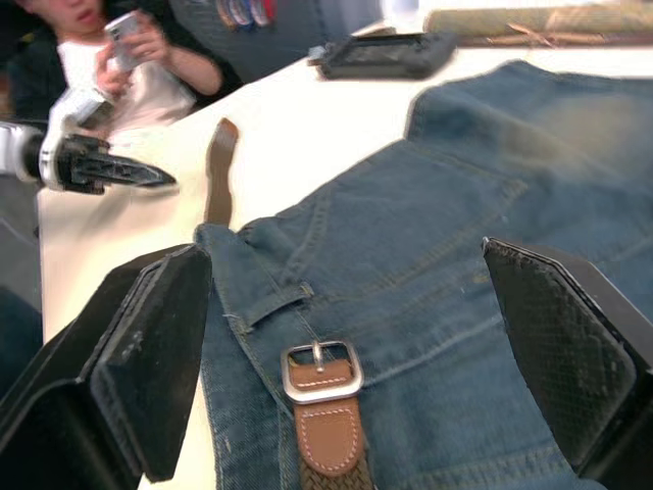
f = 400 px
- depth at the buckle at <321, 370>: 8.4 inches
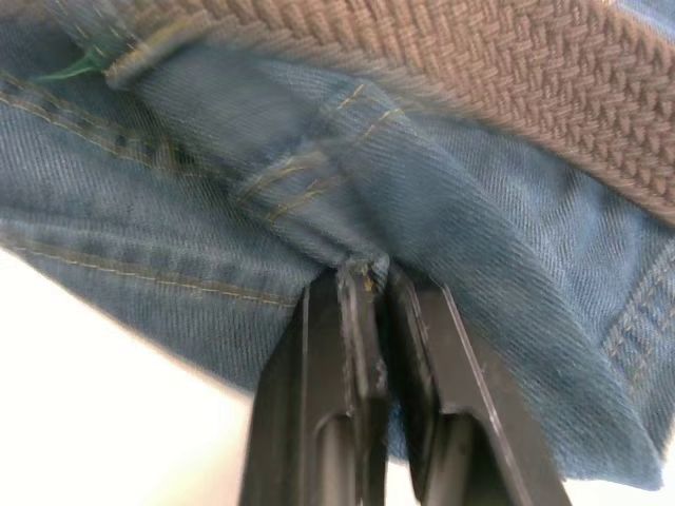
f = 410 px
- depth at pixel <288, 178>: 3.4 inches
